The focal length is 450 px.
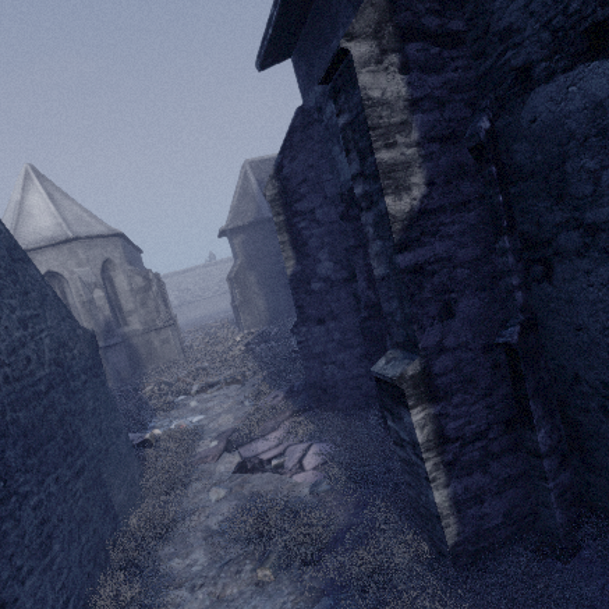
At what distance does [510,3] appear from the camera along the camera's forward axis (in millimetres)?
3406

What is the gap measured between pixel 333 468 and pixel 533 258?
4450mm

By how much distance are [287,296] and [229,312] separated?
34.4 meters

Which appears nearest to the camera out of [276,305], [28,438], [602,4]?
[602,4]

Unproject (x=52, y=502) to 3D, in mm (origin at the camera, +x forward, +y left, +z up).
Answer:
(5228, 2816, -2223)

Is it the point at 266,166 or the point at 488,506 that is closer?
the point at 488,506

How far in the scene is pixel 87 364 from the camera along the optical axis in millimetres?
7701

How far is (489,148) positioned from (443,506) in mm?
3229

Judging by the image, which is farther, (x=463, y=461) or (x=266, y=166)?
(x=266, y=166)

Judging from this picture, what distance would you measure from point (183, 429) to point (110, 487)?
4261mm

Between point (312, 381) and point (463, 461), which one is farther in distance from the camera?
point (312, 381)

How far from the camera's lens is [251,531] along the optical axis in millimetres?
5601

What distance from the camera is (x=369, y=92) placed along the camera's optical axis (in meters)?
3.73

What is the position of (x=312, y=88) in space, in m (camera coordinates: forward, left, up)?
(7.82, -0.17, 3.80)

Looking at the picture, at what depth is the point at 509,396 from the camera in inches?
160

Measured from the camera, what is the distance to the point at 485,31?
12.2 ft

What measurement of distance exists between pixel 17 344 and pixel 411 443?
184 inches

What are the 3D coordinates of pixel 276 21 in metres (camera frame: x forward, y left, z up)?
(6.79, 0.41, 4.30)

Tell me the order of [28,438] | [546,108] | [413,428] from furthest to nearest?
[28,438] → [413,428] → [546,108]

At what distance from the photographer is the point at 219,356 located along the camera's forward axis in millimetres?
21789

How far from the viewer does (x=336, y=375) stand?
895cm

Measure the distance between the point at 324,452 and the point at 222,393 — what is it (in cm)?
822

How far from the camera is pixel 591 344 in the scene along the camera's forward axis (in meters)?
3.58
